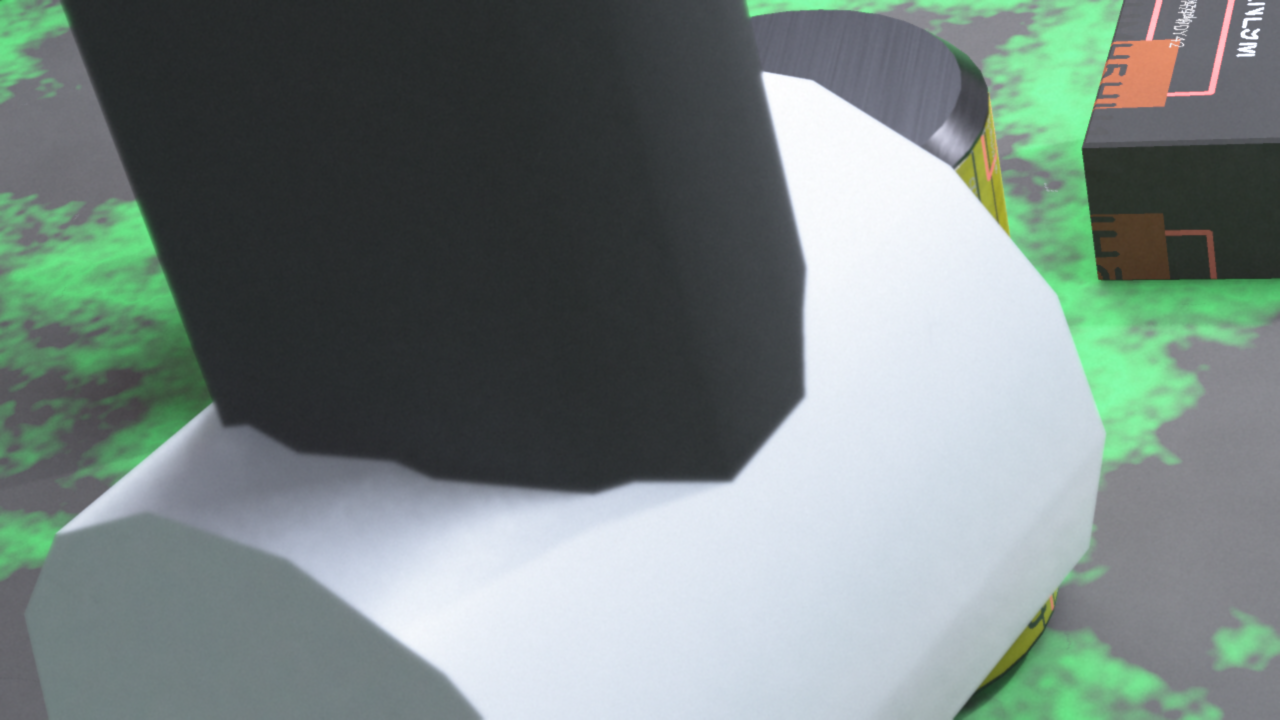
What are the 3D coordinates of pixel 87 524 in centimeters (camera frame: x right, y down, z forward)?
(-5.5, 1.6, 26.7)

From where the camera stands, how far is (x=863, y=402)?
278mm

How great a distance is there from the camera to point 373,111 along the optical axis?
0.235 meters

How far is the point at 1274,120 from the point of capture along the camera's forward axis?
55.5 cm

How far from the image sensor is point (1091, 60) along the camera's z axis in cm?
66.1

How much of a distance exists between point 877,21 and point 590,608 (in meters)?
0.231

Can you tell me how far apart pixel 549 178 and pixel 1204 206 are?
346 mm

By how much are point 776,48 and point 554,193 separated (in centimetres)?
22.6

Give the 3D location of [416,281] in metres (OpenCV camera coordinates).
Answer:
(-0.020, -0.007, 0.244)

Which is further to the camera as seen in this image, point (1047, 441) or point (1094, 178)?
point (1094, 178)

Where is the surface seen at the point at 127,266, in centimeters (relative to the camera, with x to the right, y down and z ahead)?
(-12.8, -2.3, 67.3)

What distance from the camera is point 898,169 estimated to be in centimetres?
29.4

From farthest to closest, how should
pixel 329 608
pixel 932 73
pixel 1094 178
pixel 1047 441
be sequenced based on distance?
1. pixel 1094 178
2. pixel 932 73
3. pixel 1047 441
4. pixel 329 608

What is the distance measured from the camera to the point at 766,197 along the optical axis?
0.265 meters

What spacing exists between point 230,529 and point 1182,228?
0.353m

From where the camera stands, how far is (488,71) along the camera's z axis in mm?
234

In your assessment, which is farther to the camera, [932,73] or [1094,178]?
[1094,178]

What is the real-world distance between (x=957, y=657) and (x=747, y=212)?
60 millimetres

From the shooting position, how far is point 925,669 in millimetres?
283

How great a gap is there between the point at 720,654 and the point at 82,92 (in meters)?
0.539

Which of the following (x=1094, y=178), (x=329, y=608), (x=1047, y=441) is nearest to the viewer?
(x=329, y=608)

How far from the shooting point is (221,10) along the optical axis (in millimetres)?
231
